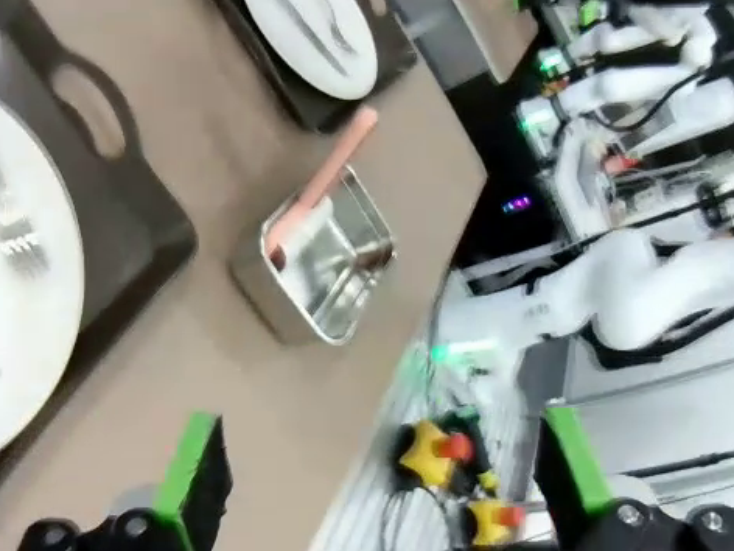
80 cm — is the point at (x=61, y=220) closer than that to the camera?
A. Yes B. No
A
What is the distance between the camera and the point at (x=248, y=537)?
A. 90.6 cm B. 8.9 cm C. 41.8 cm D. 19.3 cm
C
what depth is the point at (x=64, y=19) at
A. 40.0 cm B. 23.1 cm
A
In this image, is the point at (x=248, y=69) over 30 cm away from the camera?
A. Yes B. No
A
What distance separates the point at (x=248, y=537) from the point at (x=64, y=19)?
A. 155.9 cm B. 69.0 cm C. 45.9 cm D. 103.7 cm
C
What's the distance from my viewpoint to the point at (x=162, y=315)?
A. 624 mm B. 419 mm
B
